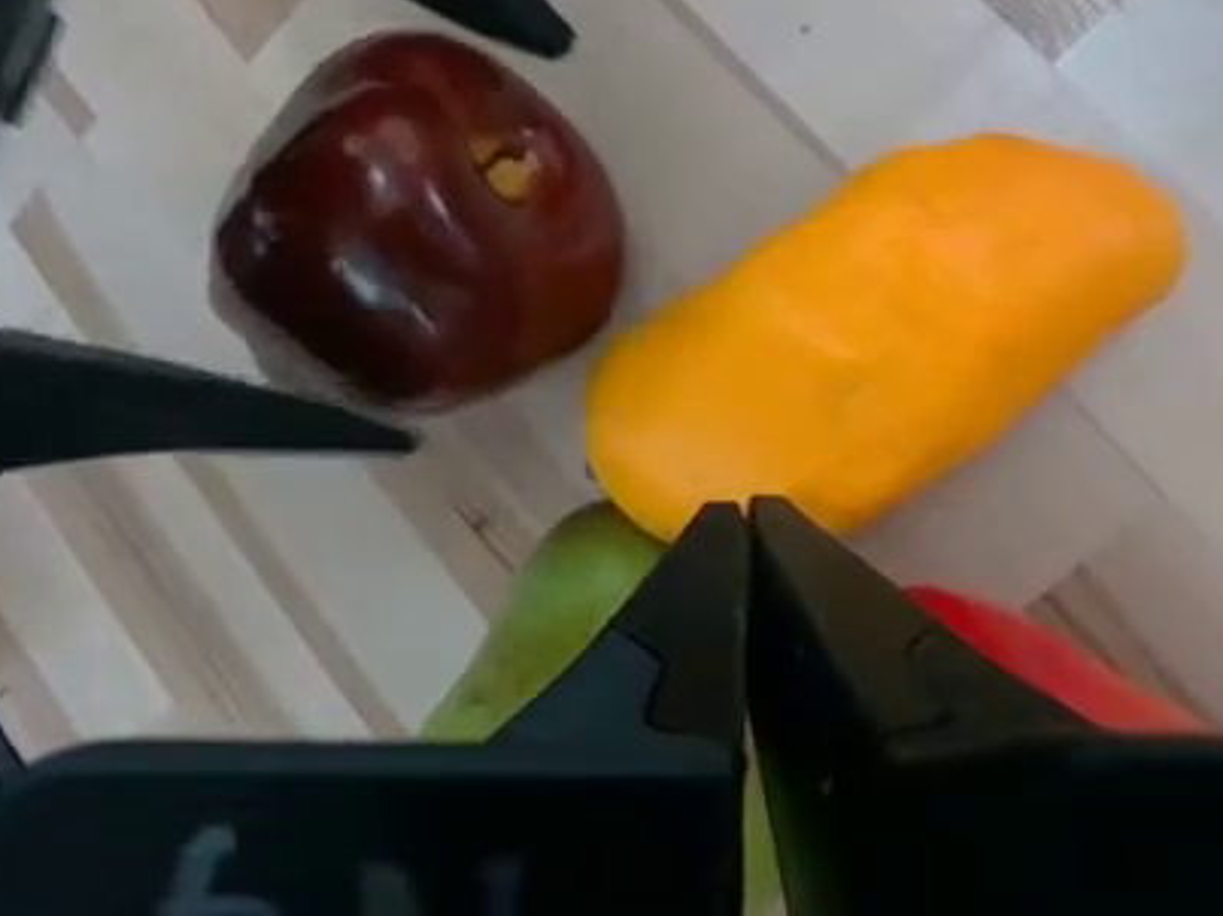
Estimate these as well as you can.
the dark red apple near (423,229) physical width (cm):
6.6
